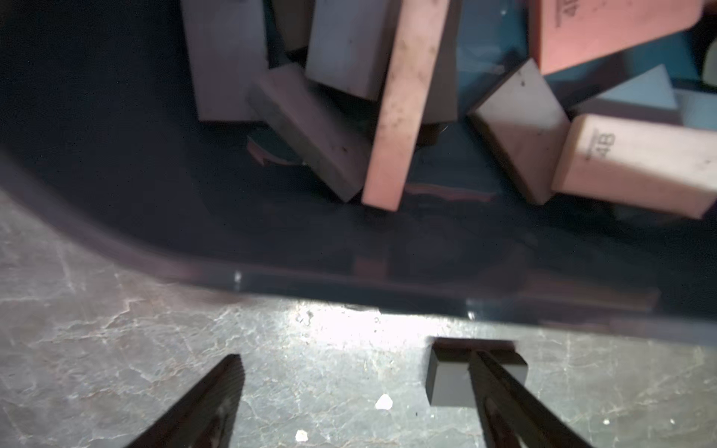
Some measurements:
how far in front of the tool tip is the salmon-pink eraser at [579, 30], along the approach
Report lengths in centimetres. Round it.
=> About 4 cm along the axis.
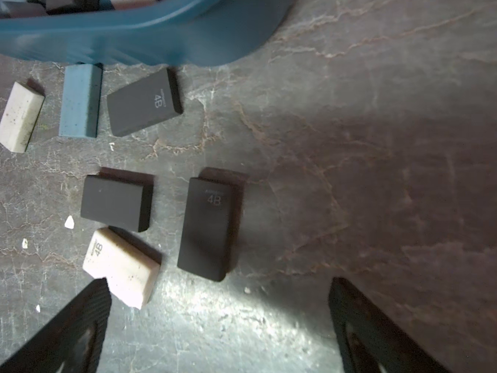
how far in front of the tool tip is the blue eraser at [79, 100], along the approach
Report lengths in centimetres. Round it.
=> About 9 cm along the axis.
